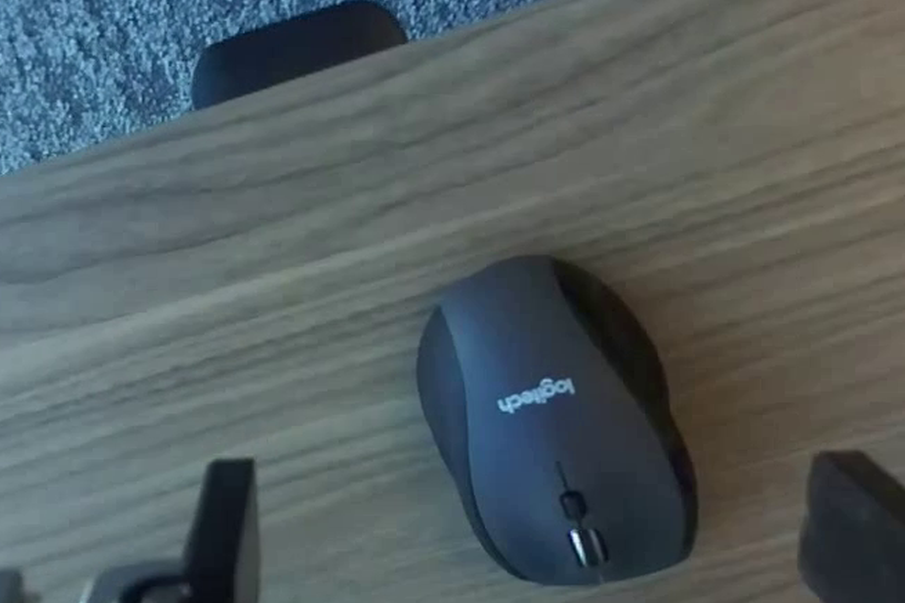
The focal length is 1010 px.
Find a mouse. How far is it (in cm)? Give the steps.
Pixel: (556, 429)
Edges: (499, 262), (606, 583)
Span in the image = √((606 - 499)² + (583 - 262)²) = 338 px
Actual span ≈ 9.8 cm
Depth = focal length · actual span / span in the image = 1010 · 9.8 / 338 = 29.3 cm
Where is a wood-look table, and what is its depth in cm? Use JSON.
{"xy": [93, 347], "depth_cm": 31.8}
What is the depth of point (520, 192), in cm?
29.2
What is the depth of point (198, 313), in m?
0.311
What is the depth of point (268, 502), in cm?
32.7
